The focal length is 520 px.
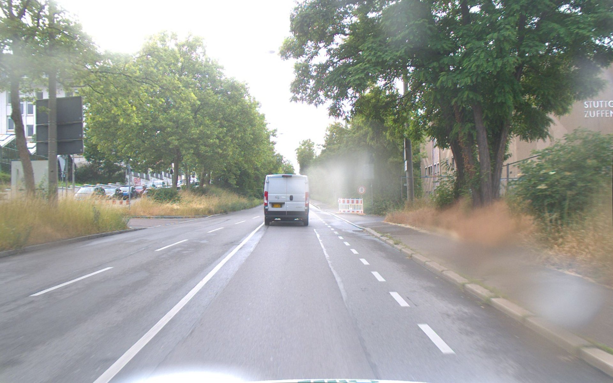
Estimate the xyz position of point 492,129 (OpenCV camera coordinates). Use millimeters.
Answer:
(5835, -1824, 16667)

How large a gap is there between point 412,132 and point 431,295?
17.5m

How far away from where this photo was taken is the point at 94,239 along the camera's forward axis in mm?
17537

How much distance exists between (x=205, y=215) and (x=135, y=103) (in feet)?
57.1

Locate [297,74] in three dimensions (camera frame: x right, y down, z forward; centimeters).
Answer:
(-53, -396, 1889)

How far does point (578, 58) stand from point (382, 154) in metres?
20.8

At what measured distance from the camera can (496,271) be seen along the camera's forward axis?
29.5 feet

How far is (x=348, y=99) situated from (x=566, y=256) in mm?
10110

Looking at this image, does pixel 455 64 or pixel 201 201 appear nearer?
pixel 455 64

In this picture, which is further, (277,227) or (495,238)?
(277,227)

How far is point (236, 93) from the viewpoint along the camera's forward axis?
1693 inches

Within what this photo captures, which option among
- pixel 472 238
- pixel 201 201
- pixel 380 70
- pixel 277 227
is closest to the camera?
pixel 472 238

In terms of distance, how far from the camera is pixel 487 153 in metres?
16.0

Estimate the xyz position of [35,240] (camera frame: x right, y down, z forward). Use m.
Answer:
(-7.84, 1.42, 14.67)

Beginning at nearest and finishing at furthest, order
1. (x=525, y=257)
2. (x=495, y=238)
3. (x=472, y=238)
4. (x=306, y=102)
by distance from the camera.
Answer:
(x=525, y=257) < (x=495, y=238) < (x=472, y=238) < (x=306, y=102)

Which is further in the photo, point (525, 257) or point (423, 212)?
point (423, 212)

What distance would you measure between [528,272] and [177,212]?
2719cm

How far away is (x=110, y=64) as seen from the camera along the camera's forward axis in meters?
15.7

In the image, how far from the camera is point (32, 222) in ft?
49.5

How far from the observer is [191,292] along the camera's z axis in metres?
7.75

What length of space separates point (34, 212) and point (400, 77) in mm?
14204

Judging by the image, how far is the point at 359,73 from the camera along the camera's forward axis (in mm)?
15515

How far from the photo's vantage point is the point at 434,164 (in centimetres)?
6099
